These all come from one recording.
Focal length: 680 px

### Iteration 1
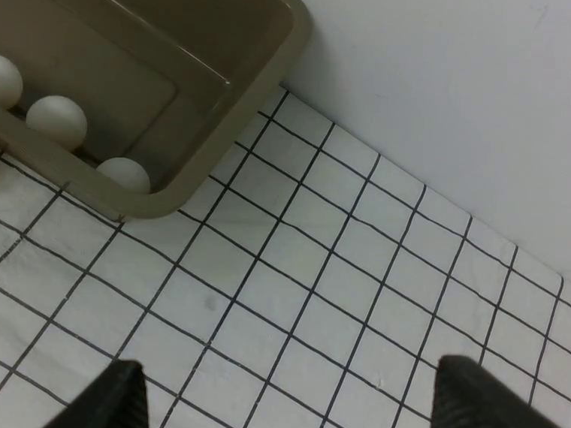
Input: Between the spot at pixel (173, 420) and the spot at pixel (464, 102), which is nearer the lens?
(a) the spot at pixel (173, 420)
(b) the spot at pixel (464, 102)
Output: a
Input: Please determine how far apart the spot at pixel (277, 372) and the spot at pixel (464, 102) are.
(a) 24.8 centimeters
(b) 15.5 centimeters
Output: a
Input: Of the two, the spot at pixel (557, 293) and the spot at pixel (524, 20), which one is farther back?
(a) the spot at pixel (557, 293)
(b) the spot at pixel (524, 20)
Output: a
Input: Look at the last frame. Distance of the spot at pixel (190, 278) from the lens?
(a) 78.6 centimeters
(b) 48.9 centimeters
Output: b
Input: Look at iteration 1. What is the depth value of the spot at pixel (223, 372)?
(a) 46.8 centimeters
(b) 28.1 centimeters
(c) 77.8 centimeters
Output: a

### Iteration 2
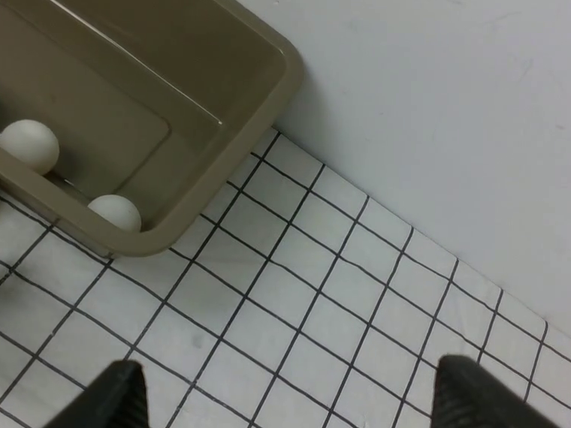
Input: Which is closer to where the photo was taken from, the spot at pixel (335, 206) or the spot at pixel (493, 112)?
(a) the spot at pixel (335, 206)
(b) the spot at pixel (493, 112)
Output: b
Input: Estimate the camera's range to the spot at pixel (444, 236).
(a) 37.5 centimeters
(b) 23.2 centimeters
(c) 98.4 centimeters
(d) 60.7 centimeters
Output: d
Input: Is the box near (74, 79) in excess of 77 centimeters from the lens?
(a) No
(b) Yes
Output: a
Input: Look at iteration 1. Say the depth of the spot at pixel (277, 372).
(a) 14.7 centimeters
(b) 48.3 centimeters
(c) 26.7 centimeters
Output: b
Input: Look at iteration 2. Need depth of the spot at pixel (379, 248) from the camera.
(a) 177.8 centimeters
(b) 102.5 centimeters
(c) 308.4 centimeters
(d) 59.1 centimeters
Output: d

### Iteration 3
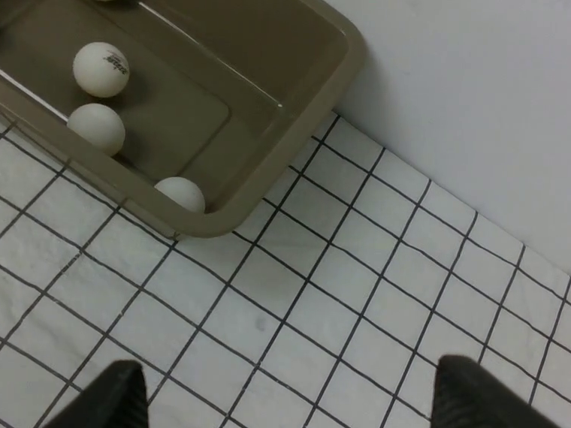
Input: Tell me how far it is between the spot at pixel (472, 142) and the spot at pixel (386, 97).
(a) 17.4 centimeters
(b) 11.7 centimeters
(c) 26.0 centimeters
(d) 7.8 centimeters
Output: d
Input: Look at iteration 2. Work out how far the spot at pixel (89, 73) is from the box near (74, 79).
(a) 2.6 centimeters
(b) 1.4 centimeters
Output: b
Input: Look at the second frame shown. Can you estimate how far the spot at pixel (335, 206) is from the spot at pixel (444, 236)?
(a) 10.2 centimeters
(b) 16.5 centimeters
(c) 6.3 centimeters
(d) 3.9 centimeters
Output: a
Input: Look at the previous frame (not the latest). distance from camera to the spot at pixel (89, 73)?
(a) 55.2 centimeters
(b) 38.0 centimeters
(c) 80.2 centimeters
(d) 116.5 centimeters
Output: a
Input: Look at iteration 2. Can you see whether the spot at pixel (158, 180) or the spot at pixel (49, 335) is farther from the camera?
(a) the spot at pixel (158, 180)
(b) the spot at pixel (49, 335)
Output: a
